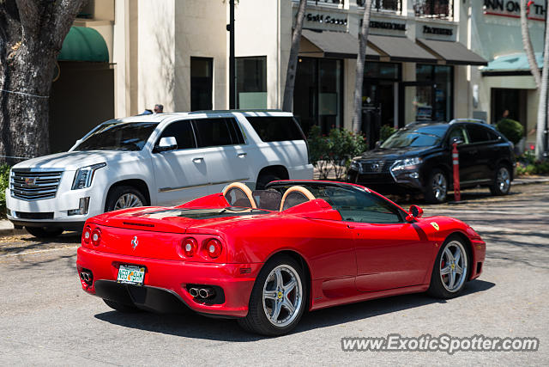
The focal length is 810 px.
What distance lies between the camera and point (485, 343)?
629 centimetres

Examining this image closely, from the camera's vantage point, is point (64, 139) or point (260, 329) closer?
point (260, 329)

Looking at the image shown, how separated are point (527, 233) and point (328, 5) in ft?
54.7

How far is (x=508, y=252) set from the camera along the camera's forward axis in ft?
36.0

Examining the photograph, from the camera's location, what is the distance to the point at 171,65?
2491 cm

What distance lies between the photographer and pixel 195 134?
13.2 meters

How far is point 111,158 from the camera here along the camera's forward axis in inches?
467

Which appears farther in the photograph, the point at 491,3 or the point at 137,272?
the point at 491,3

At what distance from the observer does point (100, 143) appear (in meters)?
12.8

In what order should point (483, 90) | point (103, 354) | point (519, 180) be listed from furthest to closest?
point (483, 90) → point (519, 180) → point (103, 354)

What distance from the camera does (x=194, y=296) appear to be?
20.0ft

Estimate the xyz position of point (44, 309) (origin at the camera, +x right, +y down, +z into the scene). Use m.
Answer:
(-2.11, 1.16, 7.43)

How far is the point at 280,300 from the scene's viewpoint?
6.36m

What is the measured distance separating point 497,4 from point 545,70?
9.70 meters

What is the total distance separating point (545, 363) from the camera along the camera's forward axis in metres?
5.76

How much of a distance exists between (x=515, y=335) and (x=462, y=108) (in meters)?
29.1

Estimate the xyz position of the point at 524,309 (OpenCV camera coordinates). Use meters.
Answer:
(2.31, 1.16, 7.47)

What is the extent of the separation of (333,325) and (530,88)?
33819 mm

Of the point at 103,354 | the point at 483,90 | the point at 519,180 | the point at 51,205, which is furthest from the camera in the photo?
the point at 483,90

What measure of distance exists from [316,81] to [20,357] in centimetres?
2348

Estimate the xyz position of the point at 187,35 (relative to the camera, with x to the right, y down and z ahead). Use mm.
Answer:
(-2702, -4579, 25109)

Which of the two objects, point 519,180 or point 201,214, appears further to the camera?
point 519,180

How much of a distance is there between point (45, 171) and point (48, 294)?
386 centimetres
